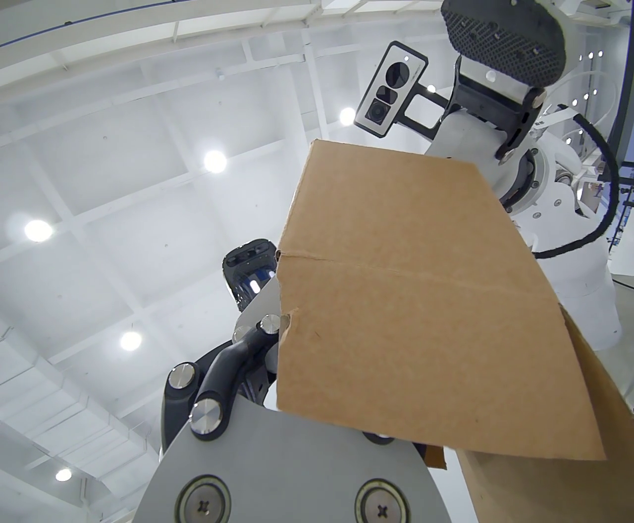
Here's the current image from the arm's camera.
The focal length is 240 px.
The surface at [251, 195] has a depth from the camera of 3.97 metres.
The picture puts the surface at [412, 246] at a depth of 0.06 metres.
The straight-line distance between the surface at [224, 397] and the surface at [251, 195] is 4.13 metres.
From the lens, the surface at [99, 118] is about 2.93 metres away.
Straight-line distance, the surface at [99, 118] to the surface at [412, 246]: 4.28 metres.
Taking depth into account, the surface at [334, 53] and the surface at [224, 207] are 2.84 metres apart.
